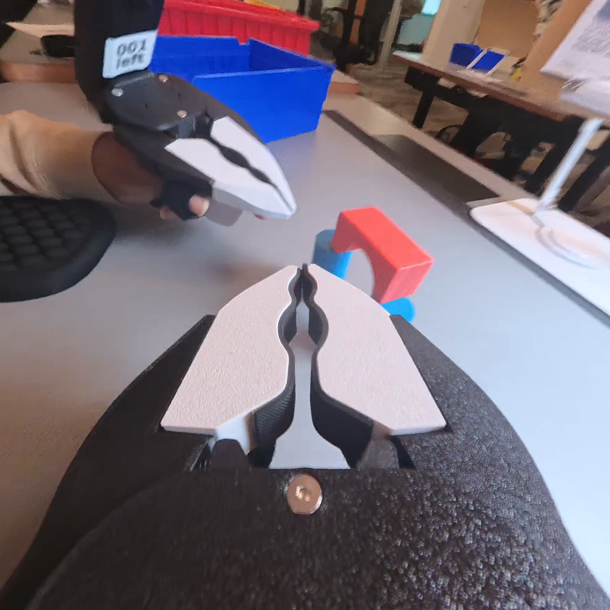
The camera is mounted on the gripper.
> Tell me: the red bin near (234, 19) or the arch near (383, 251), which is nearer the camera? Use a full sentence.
Checking the red bin near (234, 19) against the arch near (383, 251), the one with less depth is the arch.
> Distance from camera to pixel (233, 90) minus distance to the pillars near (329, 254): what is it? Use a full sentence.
The offset in depth of pixel (233, 90) relative to the pillars near (329, 254) is 14.7 cm.
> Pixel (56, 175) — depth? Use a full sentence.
Pixel (56, 175) appears at a camera distance of 24.6 cm.
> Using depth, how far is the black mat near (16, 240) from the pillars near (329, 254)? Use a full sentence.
The straight-line distance between the black mat near (16, 240) and the pillars near (329, 254) is 24.6 cm.
